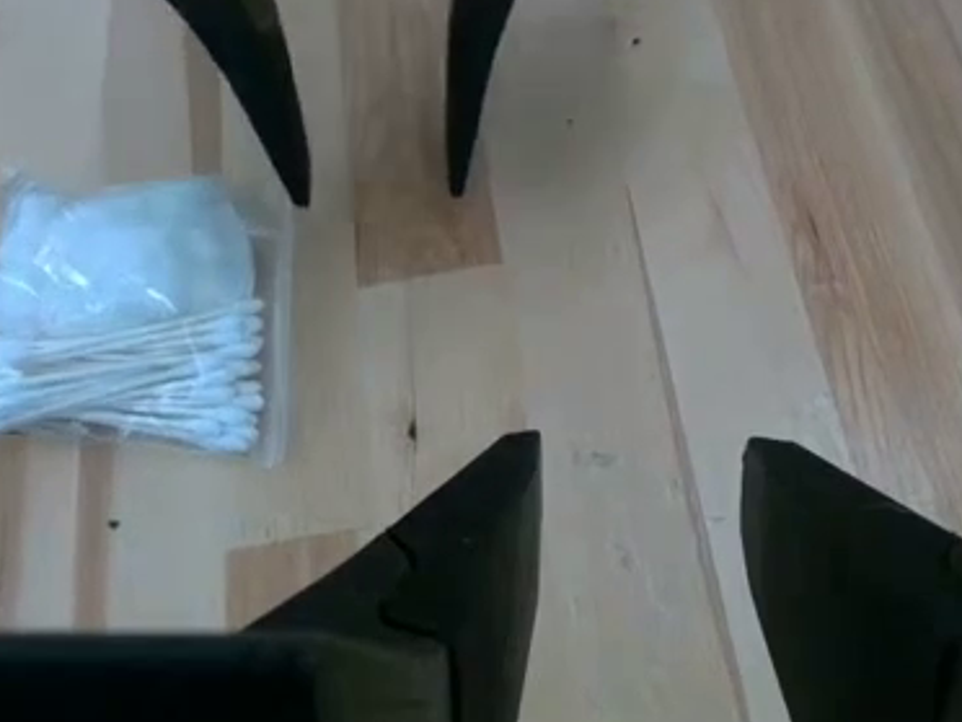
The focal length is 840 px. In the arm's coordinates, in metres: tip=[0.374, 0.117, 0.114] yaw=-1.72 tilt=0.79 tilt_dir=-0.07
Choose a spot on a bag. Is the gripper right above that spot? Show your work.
Bag: pixel (122, 317)
Where the gripper would land: (640, 583)
Error right in the image ≈ -0.145 m
Error up in the image ≈ 0.070 m
Image right, in the arm's axes = (cos(yaw), sin(yaw)) = (cos(-1.72), sin(-1.72)) = (-0.149, -0.989)
Image up, in the arm's axes = (-sin(yaw), cos(yaw)) = (0.989, -0.149)
Move = error right × image right + error up × image up = -0.145 × (-0.149, -0.989) + 0.070 × (0.989, -0.149) = (0.091, 0.133) m
Target = tip + move = (0.374, 0.117) + (0.091, 0.133) = (0.465, 0.250) m
Length of the move = √(0.091² + 0.133²) = 0.161 m
Lined up (within 0.02 m)? 0.161 ≥ 0.02, so no
